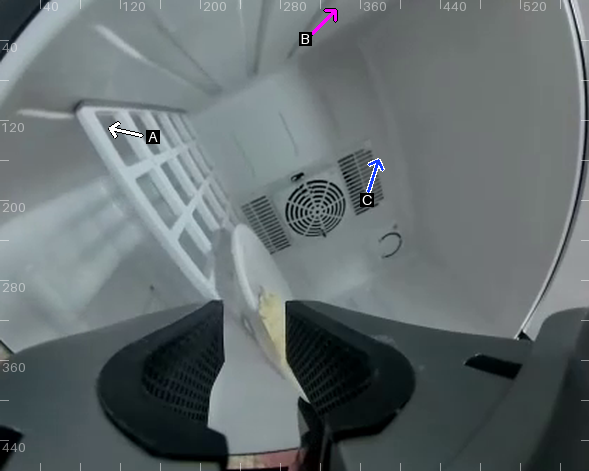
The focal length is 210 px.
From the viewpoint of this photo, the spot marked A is 7 cm away.
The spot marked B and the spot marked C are 20 cm apart.
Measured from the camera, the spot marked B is 8 cm away.
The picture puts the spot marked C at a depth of 26 cm.
